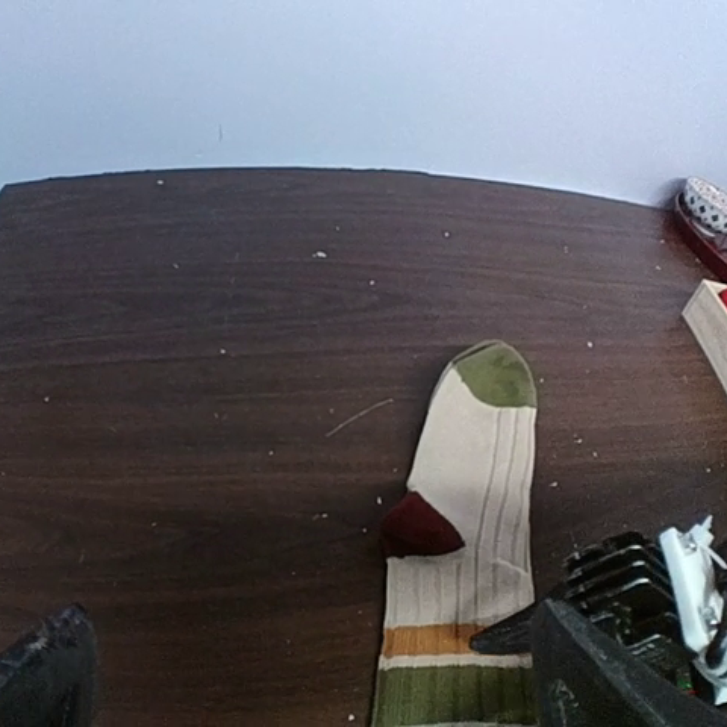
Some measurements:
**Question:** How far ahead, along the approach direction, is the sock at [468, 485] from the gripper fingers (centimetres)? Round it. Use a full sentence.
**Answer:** The remaining forward travel before the fingers are even with the sock at [468, 485] is 18 centimetres.

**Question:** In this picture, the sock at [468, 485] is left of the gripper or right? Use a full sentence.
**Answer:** The sock at [468, 485] is positioned to the gripper's right.

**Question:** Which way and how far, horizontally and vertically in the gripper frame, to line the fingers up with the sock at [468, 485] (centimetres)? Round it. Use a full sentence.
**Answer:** To center the sock at [468, 485] on the tool axis, the gripper moves 9 centimetres right and 10 centimetres down.

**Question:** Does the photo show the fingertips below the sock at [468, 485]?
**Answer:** Yes.

